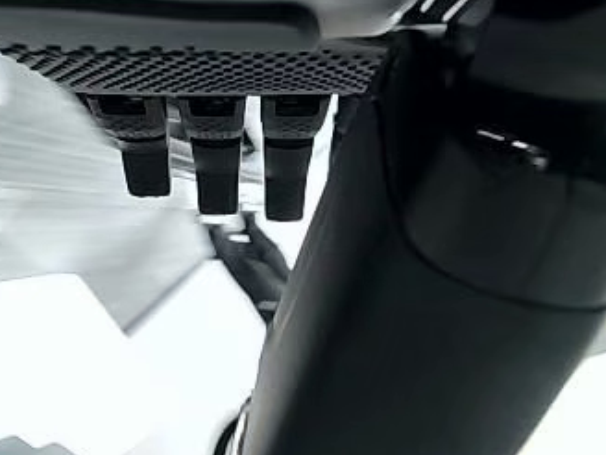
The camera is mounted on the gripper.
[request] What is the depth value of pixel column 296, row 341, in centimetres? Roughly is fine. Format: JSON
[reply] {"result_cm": 8}
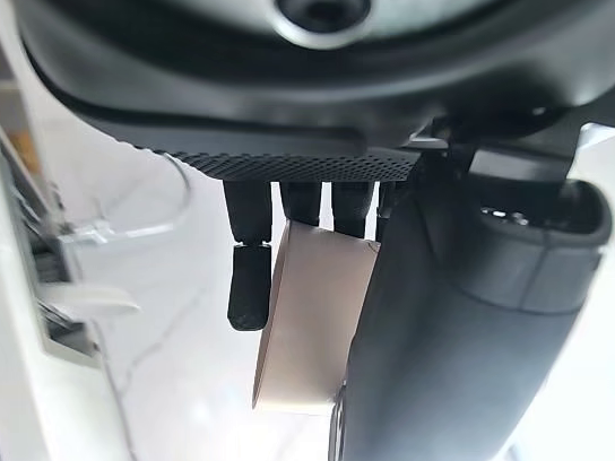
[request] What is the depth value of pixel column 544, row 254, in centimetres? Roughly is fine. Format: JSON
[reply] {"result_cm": 5}
